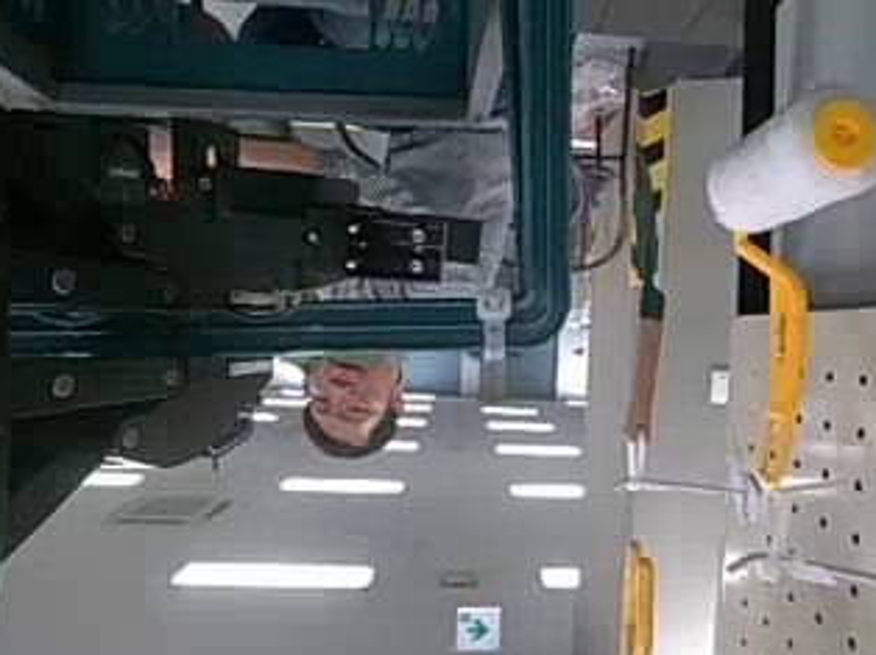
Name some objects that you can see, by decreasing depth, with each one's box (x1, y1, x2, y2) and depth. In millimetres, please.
- ceiling light: [485, 421, 555, 435], 5093 mm
- ceiling light: [494, 443, 583, 457], 4878 mm
- ceiling light: [279, 477, 405, 496], 4742 mm
- ceiling light: [508, 485, 586, 499], 4430 mm
- ceiling light: [170, 563, 374, 591], 3927 mm
- ceiling light: [538, 566, 580, 591], 3719 mm
- yellow tool handle: [734, 234, 809, 491], 261 mm

